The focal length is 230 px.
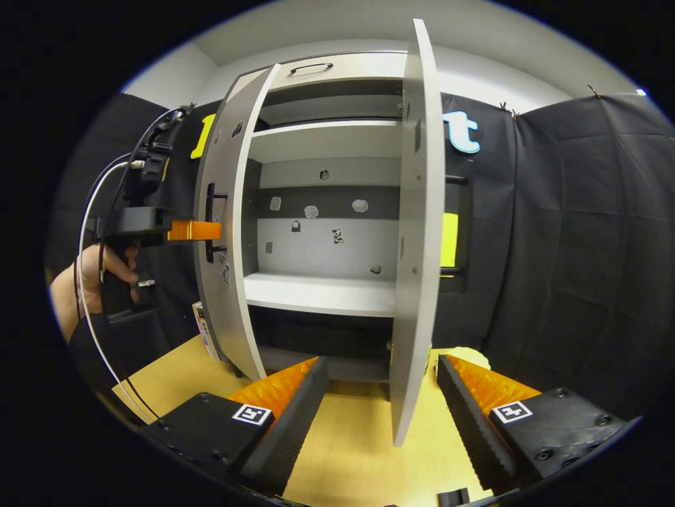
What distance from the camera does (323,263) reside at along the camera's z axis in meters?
0.742

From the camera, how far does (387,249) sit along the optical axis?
0.697m

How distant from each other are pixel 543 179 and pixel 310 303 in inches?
40.21

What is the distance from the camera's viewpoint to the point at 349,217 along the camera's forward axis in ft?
2.307

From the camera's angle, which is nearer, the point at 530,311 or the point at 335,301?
the point at 335,301

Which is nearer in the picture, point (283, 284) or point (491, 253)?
point (283, 284)

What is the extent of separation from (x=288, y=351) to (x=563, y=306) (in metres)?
0.987

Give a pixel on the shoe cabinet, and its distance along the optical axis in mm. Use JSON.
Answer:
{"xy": [323, 148], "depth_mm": 575}

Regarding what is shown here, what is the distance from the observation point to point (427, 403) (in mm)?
448

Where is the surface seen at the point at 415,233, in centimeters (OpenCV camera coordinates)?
(7.4, -2.2, 20.4)

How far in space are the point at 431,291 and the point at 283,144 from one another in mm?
570

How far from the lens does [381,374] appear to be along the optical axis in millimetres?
473

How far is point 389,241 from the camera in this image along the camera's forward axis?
27.22 inches

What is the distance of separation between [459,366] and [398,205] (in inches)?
24.60

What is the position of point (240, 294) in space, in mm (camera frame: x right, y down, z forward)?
(-139, 63, 291)

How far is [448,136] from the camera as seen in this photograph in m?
0.745

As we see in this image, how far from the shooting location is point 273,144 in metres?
0.534

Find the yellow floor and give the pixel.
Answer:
(344, 451)

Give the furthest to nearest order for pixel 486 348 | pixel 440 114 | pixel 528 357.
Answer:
pixel 486 348, pixel 528 357, pixel 440 114
